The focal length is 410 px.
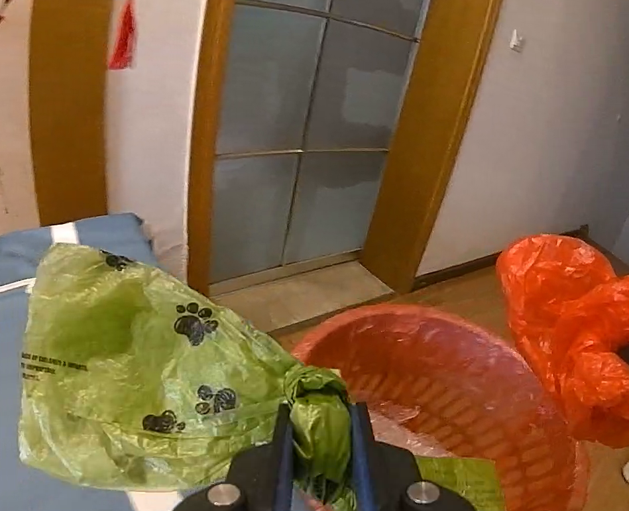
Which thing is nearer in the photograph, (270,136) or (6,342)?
(6,342)

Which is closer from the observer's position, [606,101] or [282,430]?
[282,430]

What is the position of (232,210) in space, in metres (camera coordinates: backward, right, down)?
(-1.436, -0.289, -0.165)

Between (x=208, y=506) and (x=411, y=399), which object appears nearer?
(x=208, y=506)

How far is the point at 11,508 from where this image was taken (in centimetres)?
15.4

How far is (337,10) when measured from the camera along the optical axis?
1.226 meters

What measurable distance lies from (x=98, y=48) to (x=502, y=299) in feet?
6.687

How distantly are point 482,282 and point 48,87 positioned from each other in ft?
6.918

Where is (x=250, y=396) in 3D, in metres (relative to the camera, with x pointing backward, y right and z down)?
(-0.119, -0.020, 0.043)

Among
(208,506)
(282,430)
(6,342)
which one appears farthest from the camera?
(6,342)

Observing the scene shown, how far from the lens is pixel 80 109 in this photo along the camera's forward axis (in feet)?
2.237

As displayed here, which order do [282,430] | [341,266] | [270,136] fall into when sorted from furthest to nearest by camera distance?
[341,266] → [270,136] → [282,430]

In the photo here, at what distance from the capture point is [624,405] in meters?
0.125

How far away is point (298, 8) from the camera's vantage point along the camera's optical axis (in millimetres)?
1150

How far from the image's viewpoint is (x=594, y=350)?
5.62 inches

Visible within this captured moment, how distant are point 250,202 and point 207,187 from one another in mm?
505

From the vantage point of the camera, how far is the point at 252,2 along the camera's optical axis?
1060 mm

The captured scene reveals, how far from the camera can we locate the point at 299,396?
4.29 inches

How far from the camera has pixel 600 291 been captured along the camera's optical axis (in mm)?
150

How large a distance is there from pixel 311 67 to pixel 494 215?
1.269 m

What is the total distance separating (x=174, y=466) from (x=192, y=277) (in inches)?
39.59

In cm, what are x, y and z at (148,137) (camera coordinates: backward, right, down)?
(-82.3, -36.0, -26.9)

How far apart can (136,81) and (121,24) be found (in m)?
0.516
